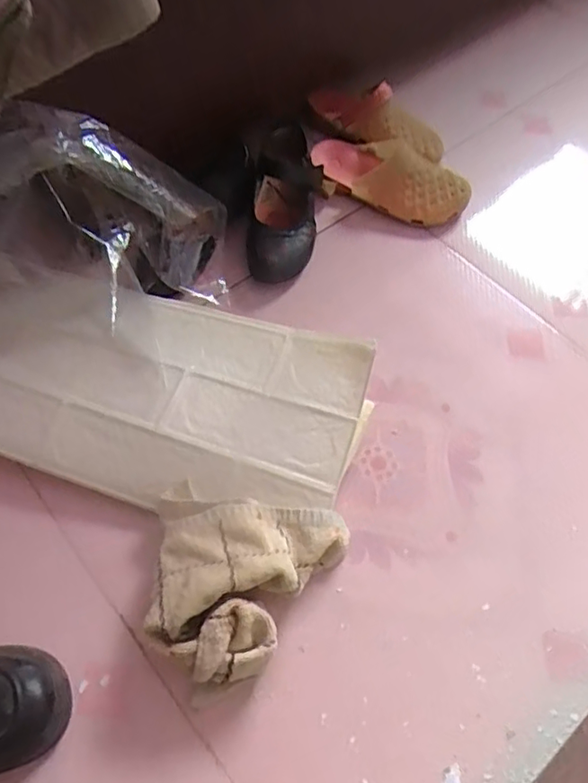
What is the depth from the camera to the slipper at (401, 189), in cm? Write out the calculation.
Edges: (321, 141), (460, 215)
Real size parallel to the image plane ≈ 22.4 cm
Size in the image = √((460 − 321)² + (215 − 141)²) = 157 px
Focal length ≈ 590 px
Depth = focal length × real size ÷ size in the image = 590 × 22.4 ÷ 157 = 84.2 cm
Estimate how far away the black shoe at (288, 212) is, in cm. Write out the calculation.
Edges: (295, 121), (275, 284)
Real size parallel to the image plane ≈ 22.2 cm
Size in the image = √((295 − 275)² + (284 − 121)²) = 164 px
Depth = focal length × real size ÷ size in the image = 590 × 22.2 ÷ 164 = 79.9 cm
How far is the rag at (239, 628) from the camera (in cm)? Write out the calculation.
Edges: (159, 551), (346, 551)
Real size parallel to the image plane ≈ 17.7 cm
Size in the image = 346 − 159 = 187 px
Depth = focal length × real size ÷ size in the image = 590 × 17.7 ÷ 187 = 55.8 cm
